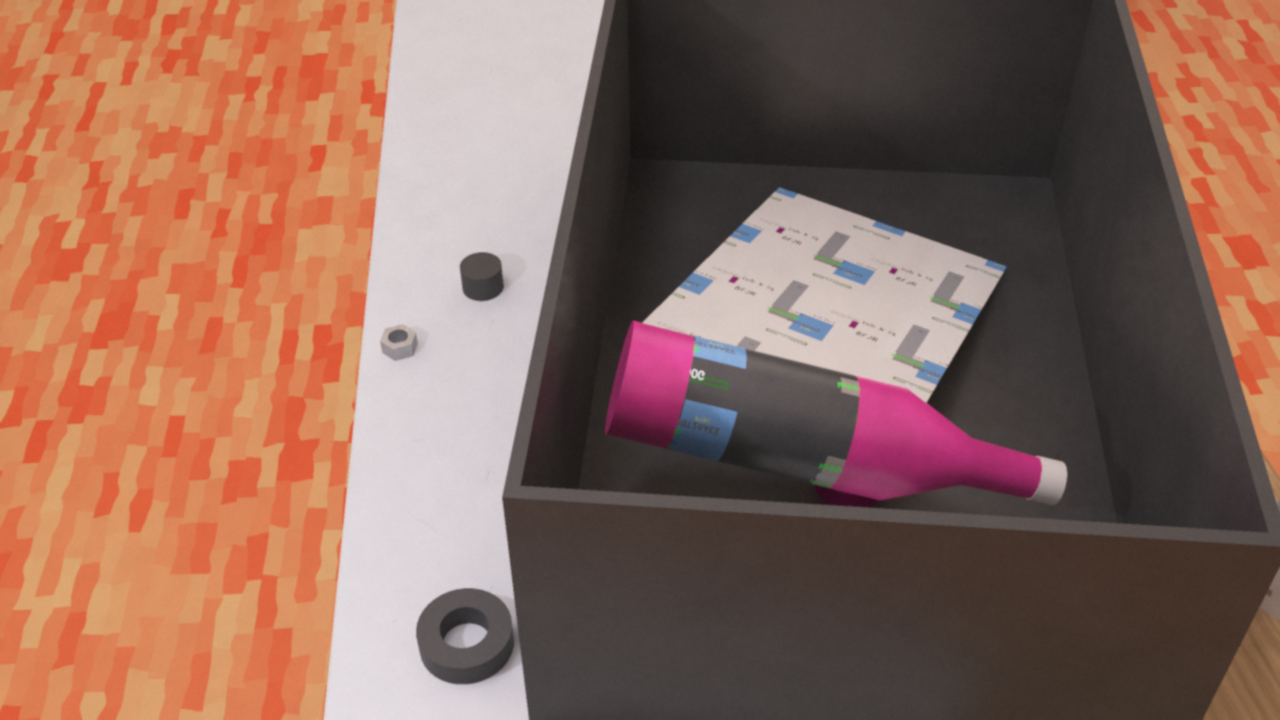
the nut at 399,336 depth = 1137 mm.
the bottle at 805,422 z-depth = 888 mm.
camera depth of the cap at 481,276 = 1160 mm.
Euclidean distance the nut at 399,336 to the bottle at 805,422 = 393 mm.
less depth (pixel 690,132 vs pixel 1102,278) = Pixel 1102,278.
